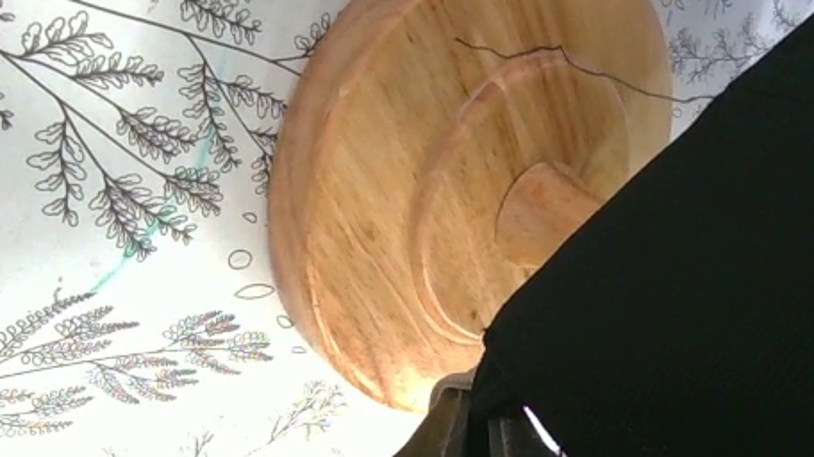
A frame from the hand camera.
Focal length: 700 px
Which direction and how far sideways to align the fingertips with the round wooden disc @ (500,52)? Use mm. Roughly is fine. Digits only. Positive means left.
-6
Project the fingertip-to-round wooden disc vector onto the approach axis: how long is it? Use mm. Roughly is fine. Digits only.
89
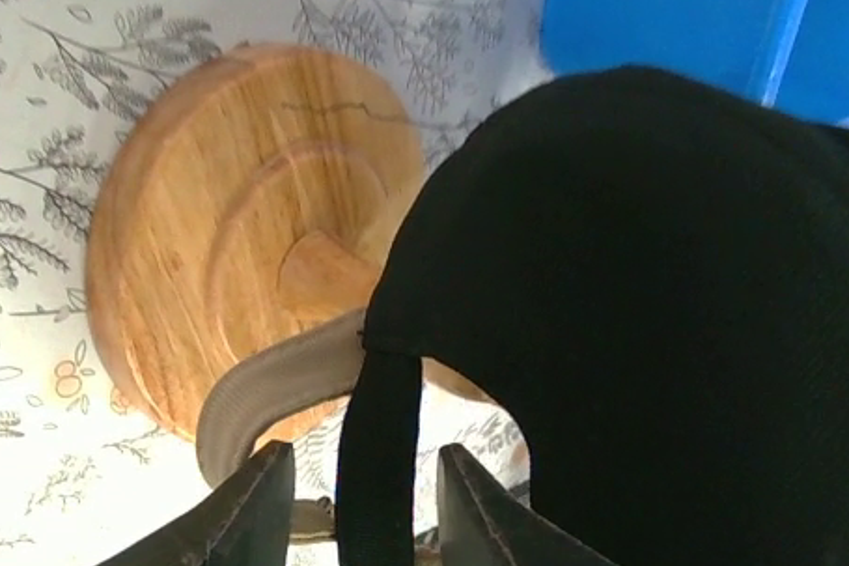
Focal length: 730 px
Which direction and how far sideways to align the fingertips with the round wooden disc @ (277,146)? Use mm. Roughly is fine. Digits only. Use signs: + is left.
+29
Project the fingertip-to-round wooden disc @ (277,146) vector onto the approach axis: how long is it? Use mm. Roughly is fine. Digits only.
122
